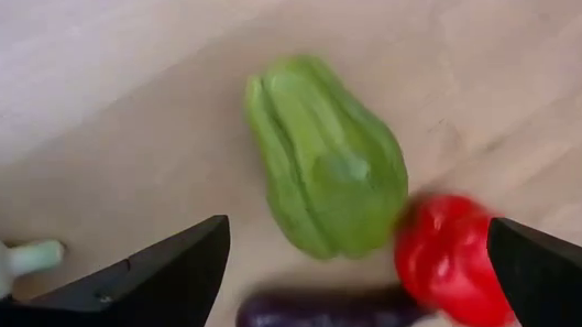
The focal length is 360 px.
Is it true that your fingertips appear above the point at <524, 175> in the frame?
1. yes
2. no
2
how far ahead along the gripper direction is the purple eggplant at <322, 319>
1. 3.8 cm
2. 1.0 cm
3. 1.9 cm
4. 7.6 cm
4
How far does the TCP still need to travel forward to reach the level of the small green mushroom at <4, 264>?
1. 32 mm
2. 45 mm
2
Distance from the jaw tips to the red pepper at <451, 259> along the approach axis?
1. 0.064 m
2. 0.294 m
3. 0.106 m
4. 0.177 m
1
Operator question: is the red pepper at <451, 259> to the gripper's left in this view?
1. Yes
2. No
2
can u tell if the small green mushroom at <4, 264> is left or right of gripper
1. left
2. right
1
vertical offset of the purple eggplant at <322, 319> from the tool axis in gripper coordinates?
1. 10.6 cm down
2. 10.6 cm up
1
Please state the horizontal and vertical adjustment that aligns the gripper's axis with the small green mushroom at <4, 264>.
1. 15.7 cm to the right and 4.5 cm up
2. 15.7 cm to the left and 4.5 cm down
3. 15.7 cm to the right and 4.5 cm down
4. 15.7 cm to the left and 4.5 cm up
2
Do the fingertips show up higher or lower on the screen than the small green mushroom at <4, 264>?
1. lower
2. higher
2
